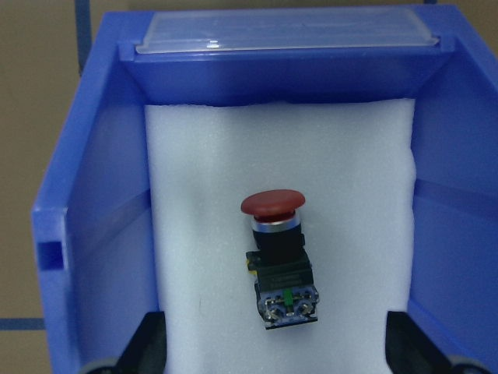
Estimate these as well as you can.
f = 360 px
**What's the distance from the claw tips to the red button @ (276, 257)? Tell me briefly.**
Roughly 5.4 centimetres.

